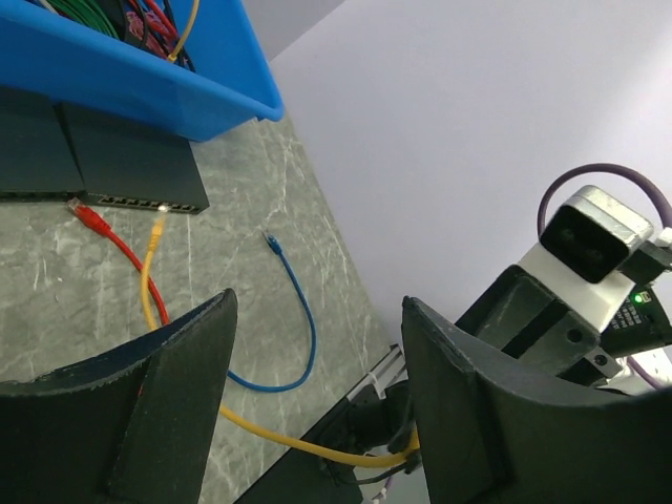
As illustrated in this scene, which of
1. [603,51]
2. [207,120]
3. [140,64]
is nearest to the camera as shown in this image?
[140,64]

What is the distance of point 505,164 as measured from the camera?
2.457 ft

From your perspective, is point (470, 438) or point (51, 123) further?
point (51, 123)

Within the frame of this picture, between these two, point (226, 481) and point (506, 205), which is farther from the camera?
point (506, 205)

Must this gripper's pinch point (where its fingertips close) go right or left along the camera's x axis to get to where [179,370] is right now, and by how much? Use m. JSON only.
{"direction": "left", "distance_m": 0.031}

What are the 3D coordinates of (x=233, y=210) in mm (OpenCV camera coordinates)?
(-146, -64, 597)

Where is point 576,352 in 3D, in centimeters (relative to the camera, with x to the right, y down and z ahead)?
(12.7, 5.1, 21.3)

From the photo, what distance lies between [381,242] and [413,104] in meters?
0.282

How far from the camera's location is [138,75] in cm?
38.6

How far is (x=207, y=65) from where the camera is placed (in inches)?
23.88

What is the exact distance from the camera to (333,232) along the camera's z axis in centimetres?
85.4

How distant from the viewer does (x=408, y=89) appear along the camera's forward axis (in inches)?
32.08

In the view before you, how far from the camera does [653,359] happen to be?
0.438 m

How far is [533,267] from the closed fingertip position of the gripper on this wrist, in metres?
0.156

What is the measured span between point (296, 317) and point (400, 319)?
31.9 cm

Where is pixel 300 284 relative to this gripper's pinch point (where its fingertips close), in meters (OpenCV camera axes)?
(-0.049, 0.030, 0.518)

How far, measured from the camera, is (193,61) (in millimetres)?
613

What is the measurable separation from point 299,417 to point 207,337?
1.508ft

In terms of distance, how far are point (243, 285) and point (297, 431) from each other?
0.201 meters

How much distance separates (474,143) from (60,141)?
657 millimetres

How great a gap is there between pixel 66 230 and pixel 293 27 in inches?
27.77

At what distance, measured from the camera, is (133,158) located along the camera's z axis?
0.441 m

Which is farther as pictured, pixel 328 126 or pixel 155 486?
pixel 328 126

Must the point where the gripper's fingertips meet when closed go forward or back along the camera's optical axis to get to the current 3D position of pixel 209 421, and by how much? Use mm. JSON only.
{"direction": "back", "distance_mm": 29}

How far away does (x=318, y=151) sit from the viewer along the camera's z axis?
0.908 m

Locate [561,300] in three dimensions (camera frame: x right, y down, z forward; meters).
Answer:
(0.126, 0.026, 0.227)

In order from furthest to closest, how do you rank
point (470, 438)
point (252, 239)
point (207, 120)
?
point (252, 239), point (207, 120), point (470, 438)
